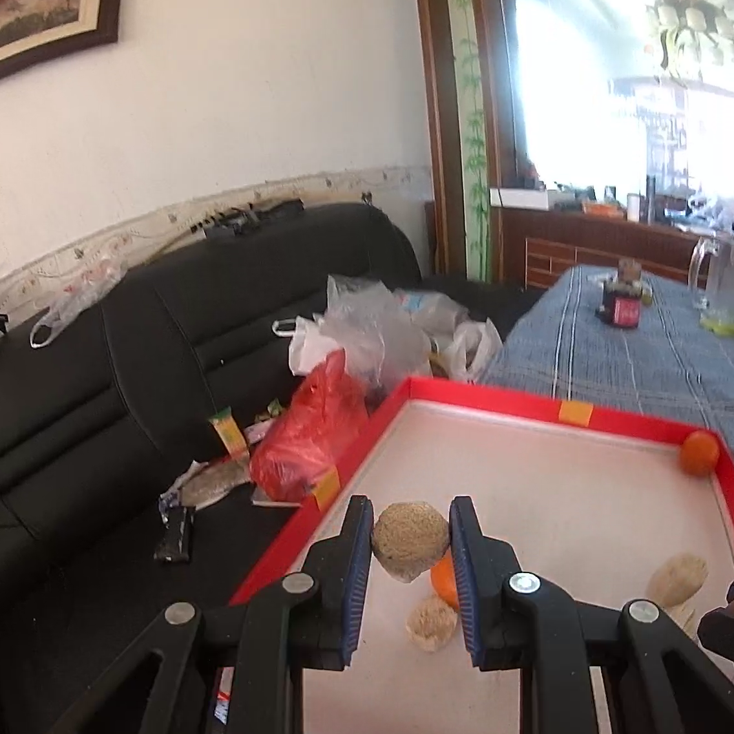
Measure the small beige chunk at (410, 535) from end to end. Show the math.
Actual size ≈ 2.3 cm
Edges: (381, 564), (436, 510)
Size in pixels = √((436 − 381)² + (564 − 510)²) = 77 px
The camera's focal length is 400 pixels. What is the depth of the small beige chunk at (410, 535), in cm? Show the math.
Depth = focal length × actual size ÷ size in pixels = 400 × 2.3 ÷ 77 = 11.9 cm
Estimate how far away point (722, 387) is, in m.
0.345
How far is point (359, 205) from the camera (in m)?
1.205
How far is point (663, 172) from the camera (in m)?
0.949
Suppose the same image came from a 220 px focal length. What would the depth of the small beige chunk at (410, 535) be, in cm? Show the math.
Depth = focal length × actual size ÷ size in pixels = 220 × 2.3 ÷ 77 = 6.6 cm
